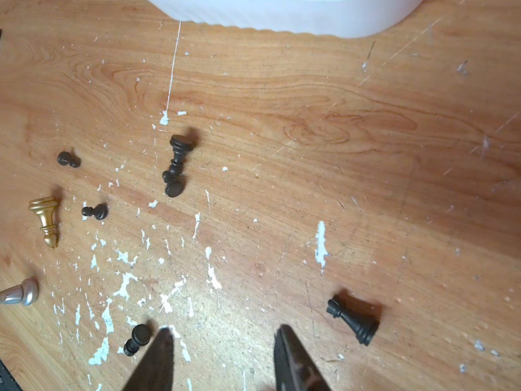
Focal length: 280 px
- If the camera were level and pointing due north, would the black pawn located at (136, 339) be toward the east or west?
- West.
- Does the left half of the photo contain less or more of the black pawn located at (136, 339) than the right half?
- More.
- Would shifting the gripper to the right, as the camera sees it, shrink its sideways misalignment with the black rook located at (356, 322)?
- Yes.
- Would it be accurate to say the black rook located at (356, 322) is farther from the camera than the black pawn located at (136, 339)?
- No.
